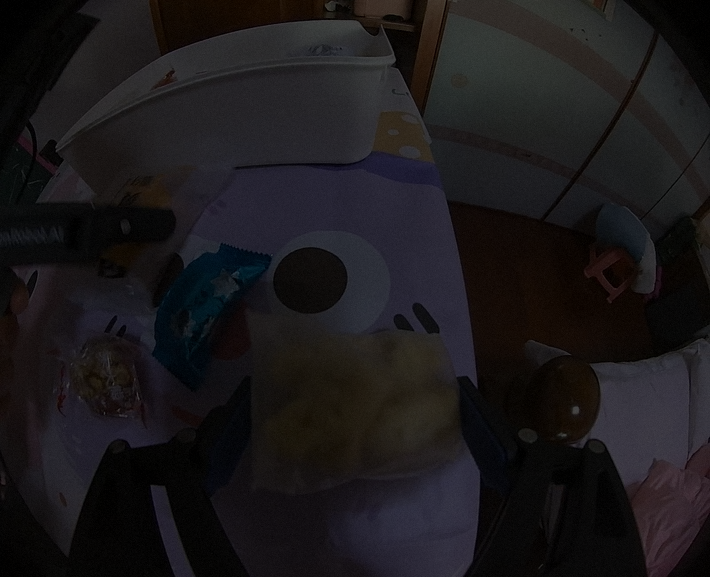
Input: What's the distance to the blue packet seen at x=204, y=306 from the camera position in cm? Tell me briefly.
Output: Depth: 11.5 cm.
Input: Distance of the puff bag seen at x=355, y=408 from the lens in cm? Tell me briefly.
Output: I'd say 9.0 cm.
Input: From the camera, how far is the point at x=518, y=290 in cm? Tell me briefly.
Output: Its depth is about 94.8 cm.
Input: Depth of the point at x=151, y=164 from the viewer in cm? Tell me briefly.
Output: 15.5 cm, roughly.
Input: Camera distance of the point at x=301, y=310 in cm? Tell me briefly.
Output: 13.8 cm or so.
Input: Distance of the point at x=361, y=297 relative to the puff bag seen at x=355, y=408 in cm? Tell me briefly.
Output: Straight line: 6.6 cm.
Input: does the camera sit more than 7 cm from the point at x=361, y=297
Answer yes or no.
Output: Yes.
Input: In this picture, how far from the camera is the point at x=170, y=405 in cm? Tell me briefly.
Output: The camera is 11.3 cm from the point at x=170, y=405.
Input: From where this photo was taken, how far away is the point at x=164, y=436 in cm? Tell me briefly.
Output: Its depth is about 10.6 cm.
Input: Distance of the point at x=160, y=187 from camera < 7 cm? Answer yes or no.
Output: No.
